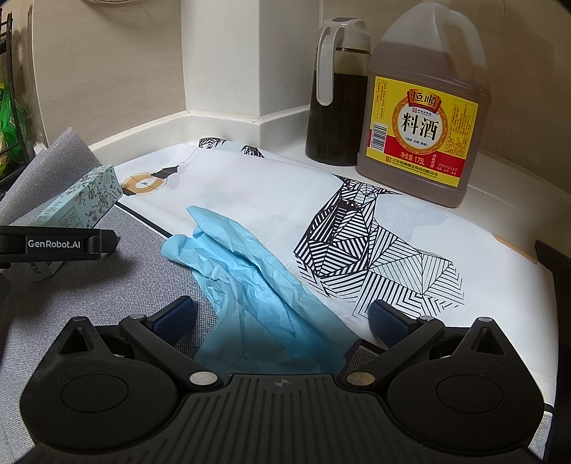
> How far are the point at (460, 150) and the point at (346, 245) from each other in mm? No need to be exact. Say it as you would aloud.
one hundred seventy-three millimetres
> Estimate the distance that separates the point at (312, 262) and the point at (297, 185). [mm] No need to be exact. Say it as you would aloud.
ninety-three millimetres
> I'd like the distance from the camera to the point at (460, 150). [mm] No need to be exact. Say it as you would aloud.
two hundred twenty-three millimetres
